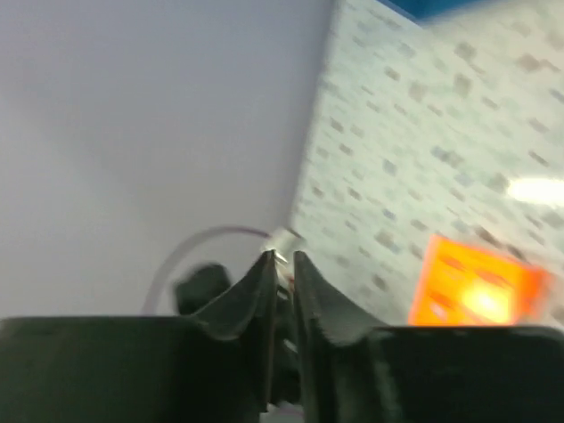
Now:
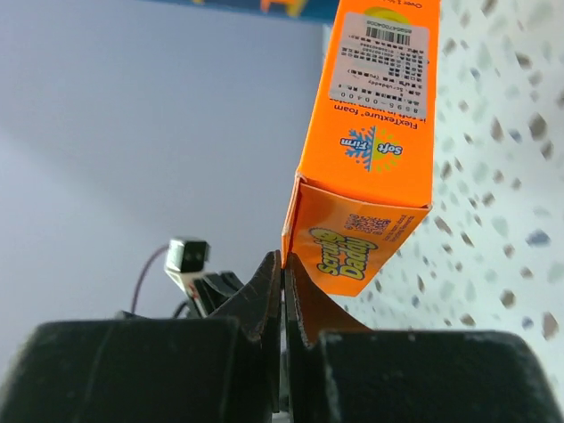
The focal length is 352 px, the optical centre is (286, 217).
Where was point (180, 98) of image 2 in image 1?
[169, 34]
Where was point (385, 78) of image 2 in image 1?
out of view
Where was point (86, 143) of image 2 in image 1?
[36, 56]
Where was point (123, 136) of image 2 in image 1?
[89, 60]
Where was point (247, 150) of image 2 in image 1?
[233, 113]
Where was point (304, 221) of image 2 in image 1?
moved
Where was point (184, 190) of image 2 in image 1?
[155, 143]
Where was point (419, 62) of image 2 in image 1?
moved
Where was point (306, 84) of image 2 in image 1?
[305, 58]
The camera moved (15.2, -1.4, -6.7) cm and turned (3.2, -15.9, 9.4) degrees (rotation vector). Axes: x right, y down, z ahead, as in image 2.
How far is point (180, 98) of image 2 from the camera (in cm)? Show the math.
In image 1: (169, 34)
Lens distortion: small
With the camera's turn undone = (169, 34) rotated by (-3.2, 15.9, -9.4) degrees = (248, 80)
Disparity in x = 248 - 180 = 68 px
Pixels from centre = 248 - 286 = -38 px
Depth = (focal length * move right - pixels from centre * move ahead) / disparity = (352 * 15.2 - (-38) * (-6.7)) / 68 = (5350.4 - 254.6) / 68 = 5095.8 / 68 = 74.9 cm
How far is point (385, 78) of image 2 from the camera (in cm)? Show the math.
In image 1: out of view, so can't triangulate
Depth by eye ≈ 12.0 cm
